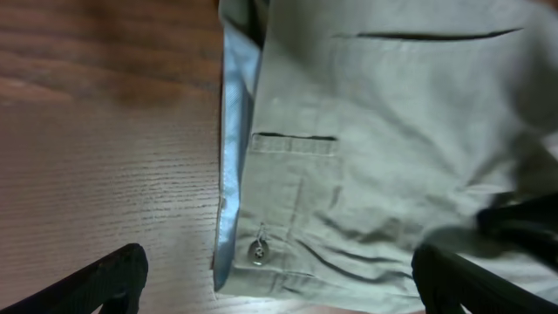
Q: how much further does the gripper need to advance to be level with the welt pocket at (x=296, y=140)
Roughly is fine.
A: 11 cm
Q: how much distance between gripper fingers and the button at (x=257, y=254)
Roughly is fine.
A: 13 cm
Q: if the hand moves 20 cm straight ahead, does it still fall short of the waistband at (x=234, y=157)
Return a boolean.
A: false
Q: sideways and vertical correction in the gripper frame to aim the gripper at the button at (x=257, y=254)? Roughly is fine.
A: 2 cm left; 9 cm down
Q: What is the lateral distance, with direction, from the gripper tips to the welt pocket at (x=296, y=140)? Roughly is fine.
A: 1 cm right
